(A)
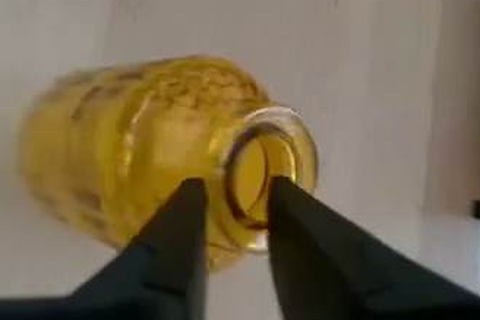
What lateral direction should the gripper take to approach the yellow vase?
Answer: Left
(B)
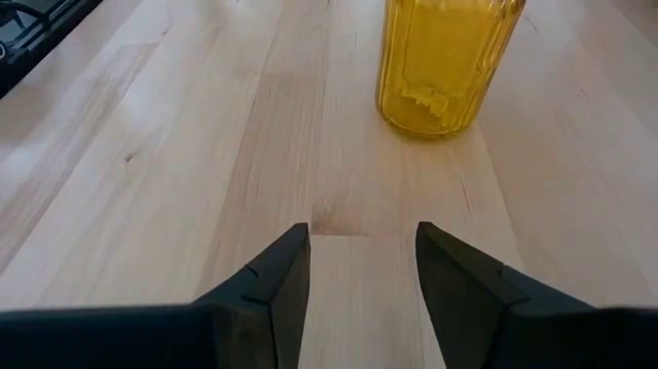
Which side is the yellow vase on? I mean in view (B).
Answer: Right
